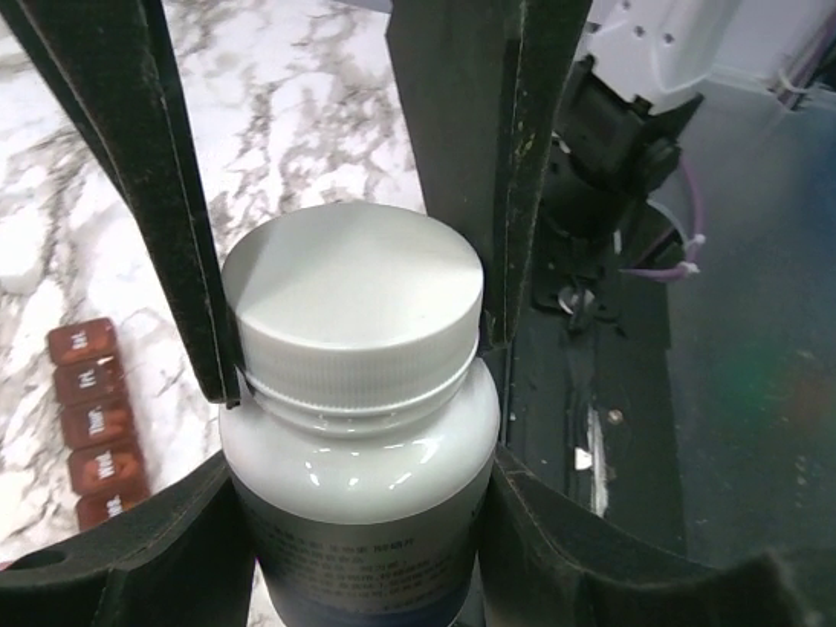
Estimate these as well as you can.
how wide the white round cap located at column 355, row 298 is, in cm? 3.4 centimeters
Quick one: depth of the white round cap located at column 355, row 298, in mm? Maybe 82 millimeters.
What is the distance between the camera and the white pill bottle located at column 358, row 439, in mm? Approximately 87 millimeters.
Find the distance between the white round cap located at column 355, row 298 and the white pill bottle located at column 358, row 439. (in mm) Around 20 millimeters, point to point.
